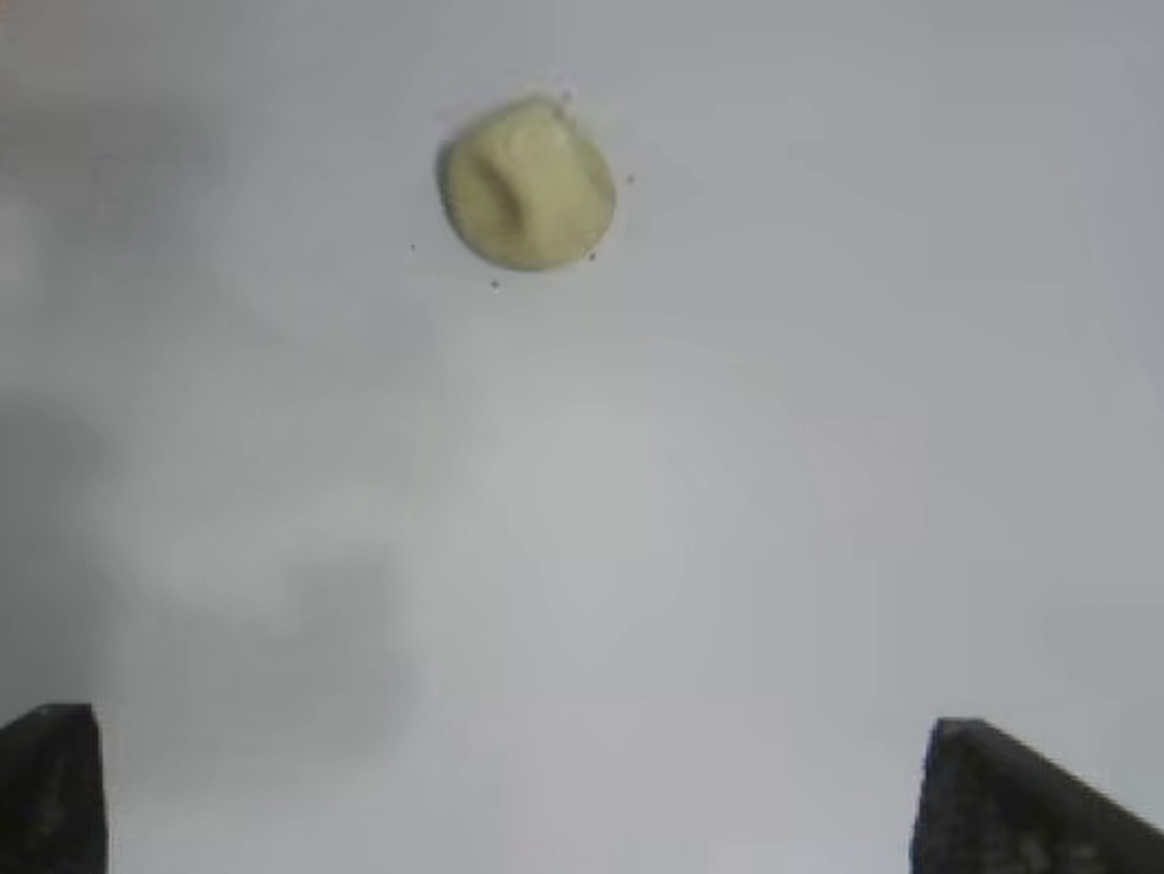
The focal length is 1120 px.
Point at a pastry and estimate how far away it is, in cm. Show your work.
Position in the image: (527, 186)
Edge pixels: (453, 226), (602, 152)
Apparent span = √((602 − 453)² + (226 − 152)²) = 166 px
True span ≈ 6.0 cm
Distance from the camera = focal length × true span ÷ apparent span = 1120 × 6.0 ÷ 166 = 40.5 cm
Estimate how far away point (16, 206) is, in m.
0.408
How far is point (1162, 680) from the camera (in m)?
0.361
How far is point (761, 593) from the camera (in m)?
0.370
